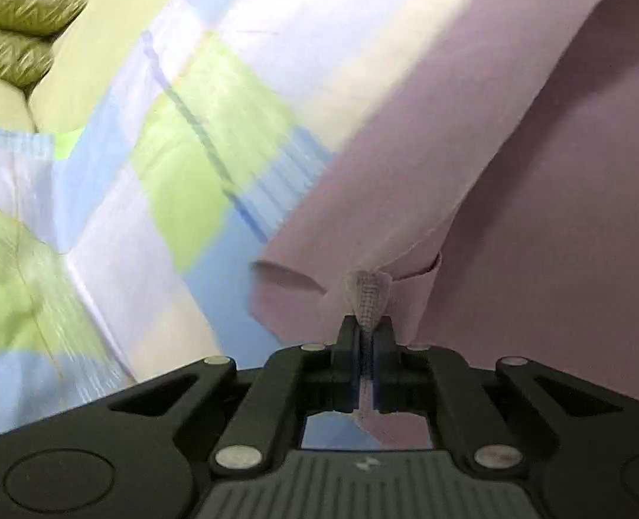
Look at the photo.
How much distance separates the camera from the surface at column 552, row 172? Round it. Approximately 7 in.
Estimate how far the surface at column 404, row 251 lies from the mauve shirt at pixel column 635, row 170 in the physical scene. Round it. Approximately 5 in.
